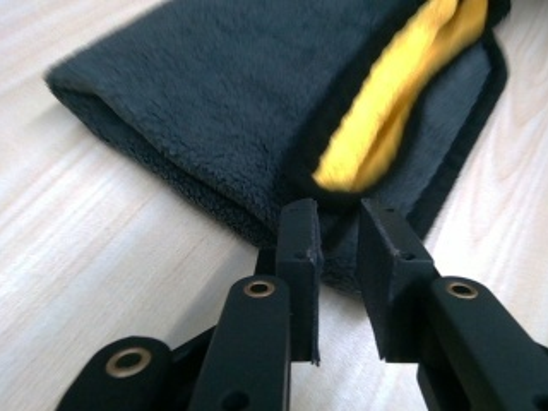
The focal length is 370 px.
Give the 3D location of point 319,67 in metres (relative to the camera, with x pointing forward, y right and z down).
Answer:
(0.181, 0.023, -0.068)

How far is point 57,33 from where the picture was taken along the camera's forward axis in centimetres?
17.5

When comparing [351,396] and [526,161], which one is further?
[526,161]

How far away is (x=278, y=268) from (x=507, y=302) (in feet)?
0.398

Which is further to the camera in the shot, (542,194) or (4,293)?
(542,194)

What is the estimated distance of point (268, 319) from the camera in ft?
0.204

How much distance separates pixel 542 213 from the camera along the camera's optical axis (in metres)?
0.167

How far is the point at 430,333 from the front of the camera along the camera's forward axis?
0.069 metres

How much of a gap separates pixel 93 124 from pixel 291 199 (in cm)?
8.5

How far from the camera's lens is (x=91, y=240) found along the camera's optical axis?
0.448 feet

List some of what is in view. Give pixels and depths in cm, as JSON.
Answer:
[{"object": "cloth", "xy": [225, 95], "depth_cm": 16.5}]

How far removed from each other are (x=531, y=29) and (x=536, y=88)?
57 mm

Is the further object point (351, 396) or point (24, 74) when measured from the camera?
point (24, 74)

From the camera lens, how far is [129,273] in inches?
5.24

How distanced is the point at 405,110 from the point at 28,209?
6.16 inches

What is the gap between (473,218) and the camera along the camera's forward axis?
161 millimetres

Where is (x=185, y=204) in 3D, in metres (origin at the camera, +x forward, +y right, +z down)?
(0.147, -0.034, 0.000)

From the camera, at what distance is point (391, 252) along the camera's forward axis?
75 millimetres
